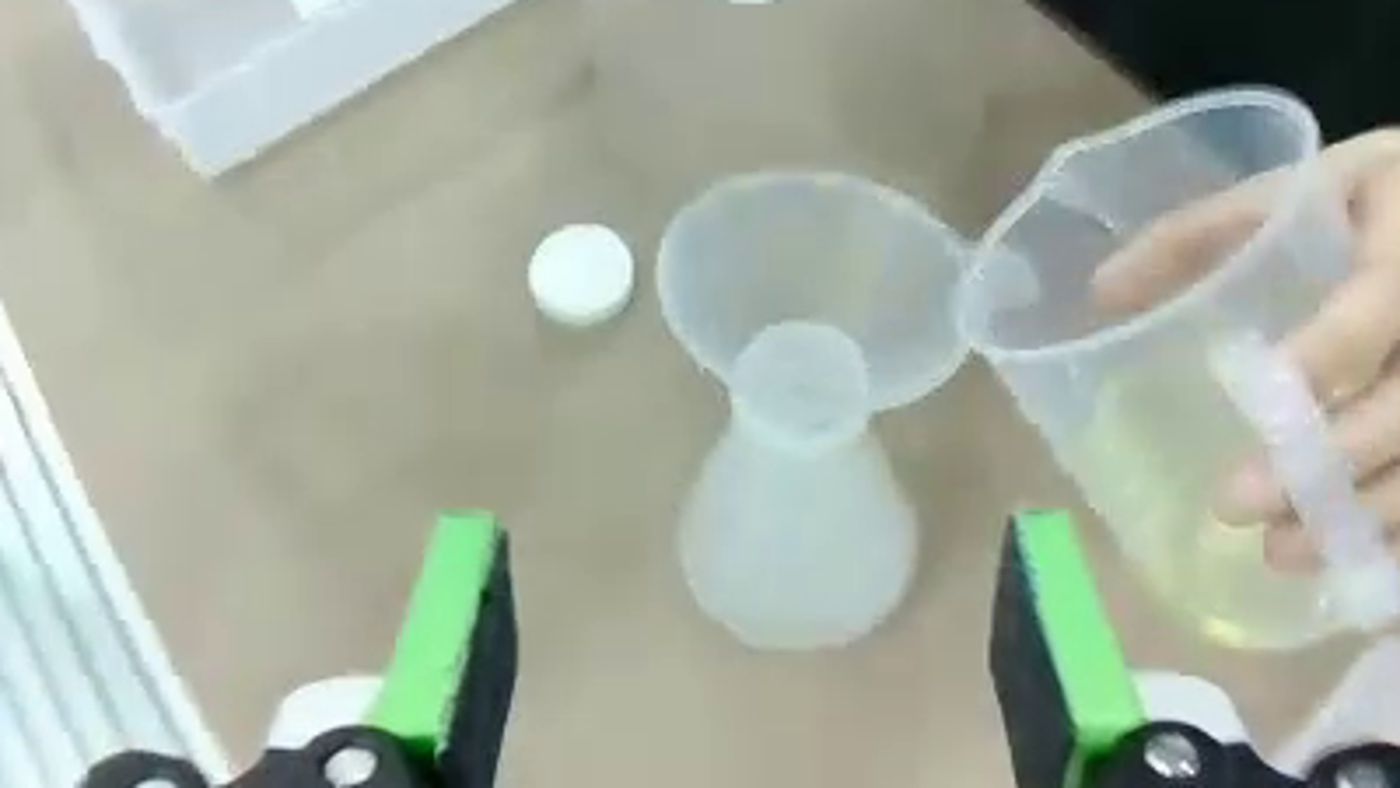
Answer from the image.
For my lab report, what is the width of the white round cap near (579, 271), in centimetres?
5.4 cm
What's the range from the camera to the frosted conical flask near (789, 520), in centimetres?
47.7 cm
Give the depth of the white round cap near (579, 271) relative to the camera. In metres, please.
0.631 m
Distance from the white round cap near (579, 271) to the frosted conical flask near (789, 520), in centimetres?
20.3 cm
